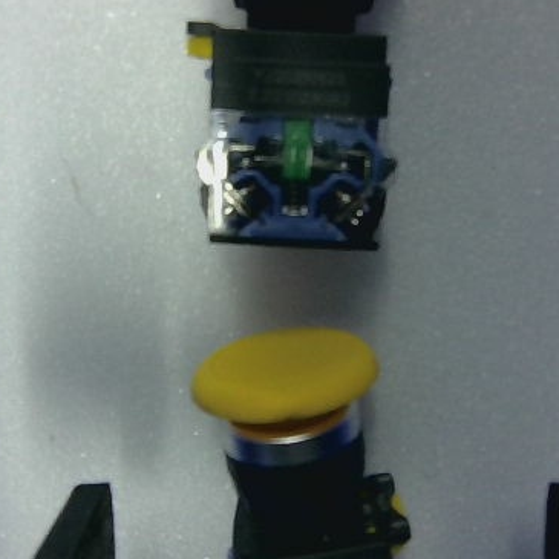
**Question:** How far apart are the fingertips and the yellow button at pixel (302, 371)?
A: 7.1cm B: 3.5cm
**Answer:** B

